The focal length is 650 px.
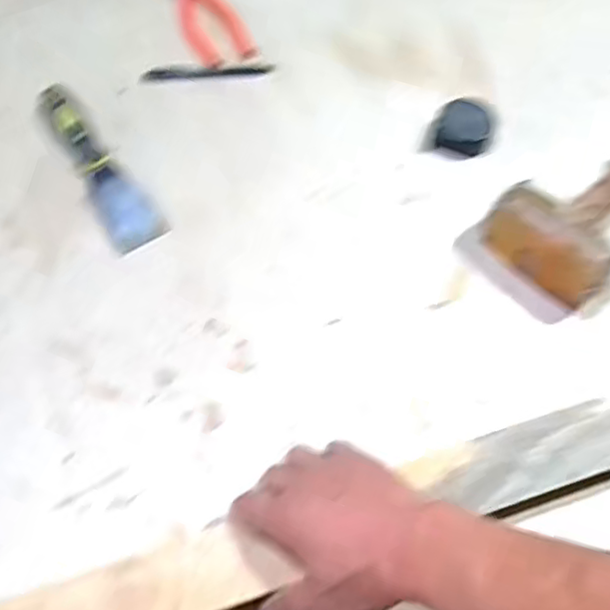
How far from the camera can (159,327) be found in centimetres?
55.3

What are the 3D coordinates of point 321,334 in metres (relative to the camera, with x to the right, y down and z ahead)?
(0.014, 0.025, 0.547)

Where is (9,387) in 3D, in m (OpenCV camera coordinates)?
(-0.241, 0.067, 0.530)

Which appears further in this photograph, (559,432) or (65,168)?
(65,168)

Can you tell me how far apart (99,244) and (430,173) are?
320 mm

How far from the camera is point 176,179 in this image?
0.616 m

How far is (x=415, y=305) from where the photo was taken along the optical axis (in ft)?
1.845

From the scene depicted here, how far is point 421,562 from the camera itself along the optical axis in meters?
0.361

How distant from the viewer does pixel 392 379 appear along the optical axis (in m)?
0.535

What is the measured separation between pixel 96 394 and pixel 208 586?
0.182 meters

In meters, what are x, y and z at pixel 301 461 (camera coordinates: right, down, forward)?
(-0.003, 0.110, 0.458)

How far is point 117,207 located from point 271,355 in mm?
207

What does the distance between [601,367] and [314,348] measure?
0.233m

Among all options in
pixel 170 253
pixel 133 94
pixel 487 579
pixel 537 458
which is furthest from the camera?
pixel 133 94

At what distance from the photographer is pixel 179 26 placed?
69.8 cm

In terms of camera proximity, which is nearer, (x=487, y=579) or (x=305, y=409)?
(x=487, y=579)

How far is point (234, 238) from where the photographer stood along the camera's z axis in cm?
59.7

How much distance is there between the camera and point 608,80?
0.671m

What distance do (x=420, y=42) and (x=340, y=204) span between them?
230 mm

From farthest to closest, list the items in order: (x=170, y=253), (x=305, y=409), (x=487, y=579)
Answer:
(x=170, y=253)
(x=305, y=409)
(x=487, y=579)

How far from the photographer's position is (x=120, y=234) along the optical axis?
590 millimetres

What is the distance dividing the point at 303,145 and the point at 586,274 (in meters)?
0.290

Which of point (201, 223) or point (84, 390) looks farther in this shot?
point (201, 223)
